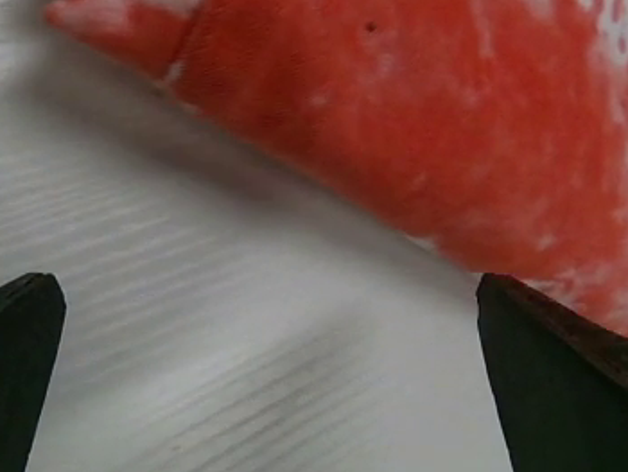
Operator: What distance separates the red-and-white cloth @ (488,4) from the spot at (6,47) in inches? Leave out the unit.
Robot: 4.2
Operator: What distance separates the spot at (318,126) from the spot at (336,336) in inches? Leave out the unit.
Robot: 3.2
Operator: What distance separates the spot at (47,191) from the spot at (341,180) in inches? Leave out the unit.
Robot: 2.6
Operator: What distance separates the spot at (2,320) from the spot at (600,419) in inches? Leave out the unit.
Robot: 3.8
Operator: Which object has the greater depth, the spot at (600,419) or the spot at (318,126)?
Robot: spot at (318,126)
